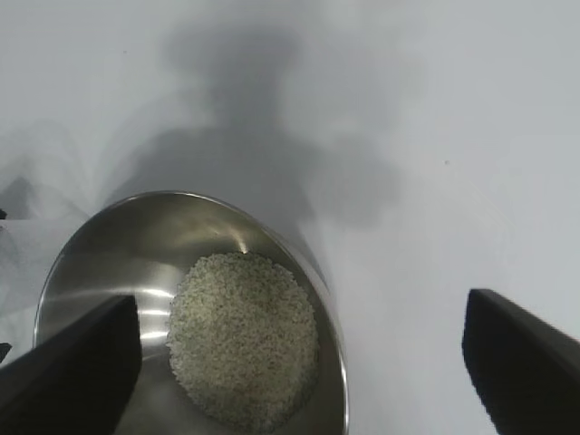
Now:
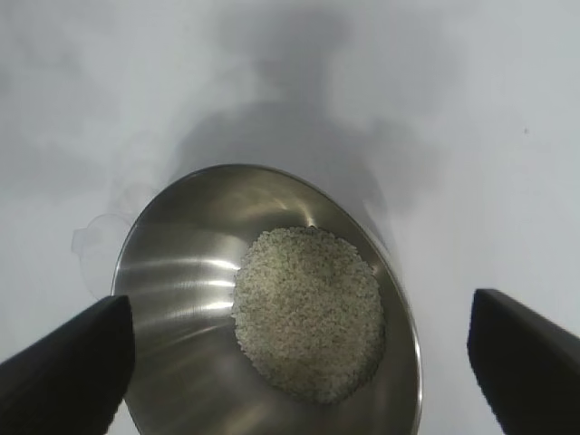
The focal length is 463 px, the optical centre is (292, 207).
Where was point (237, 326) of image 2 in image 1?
[172, 355]
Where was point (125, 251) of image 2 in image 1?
[50, 282]
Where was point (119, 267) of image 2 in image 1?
[43, 299]
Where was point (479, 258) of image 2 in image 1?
[407, 282]
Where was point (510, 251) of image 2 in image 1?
[435, 275]
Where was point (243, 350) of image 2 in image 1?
[178, 380]
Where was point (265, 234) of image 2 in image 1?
[202, 260]
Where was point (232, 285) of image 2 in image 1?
[167, 313]
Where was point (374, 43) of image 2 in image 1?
[309, 76]
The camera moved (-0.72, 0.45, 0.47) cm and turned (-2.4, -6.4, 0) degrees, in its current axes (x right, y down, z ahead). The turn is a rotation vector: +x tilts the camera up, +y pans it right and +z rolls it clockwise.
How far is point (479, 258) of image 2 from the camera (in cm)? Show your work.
In image 1: (407, 282)
Lens distortion: small
With the camera's turn undone = (407, 282) rotated by (2.4, 6.4, 0) degrees = (463, 264)
Shift in x = 463 − 479 = -16 px
Pixels from centre = 463 − 292 = 171 px
Depth = (focal length × move right − pixels from centre × move ahead) / shift = (463 × (-0.72) − 171 × 0.47) / (-16) = (-333.36 − 80.37) / (-16) = -413.73 / (-16) = 25.9 cm
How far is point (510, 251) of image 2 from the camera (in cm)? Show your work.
In image 1: (435, 275)
Lens distortion: small
With the camera's turn undone = (435, 275) rotated by (2.4, 6.4, 0) degrees = (493, 258)
Shift in x = 493 − 510 = -17 px
Pixels from centre = 493 − 292 = 201 px
Depth = (focal length × move right − pixels from centre × move ahead) / shift = (463 × (-0.72) − 201 × 0.47) / (-17) = (-333.36 − 94.47) / (-17) = -427.83 / (-17) = 25.2 cm
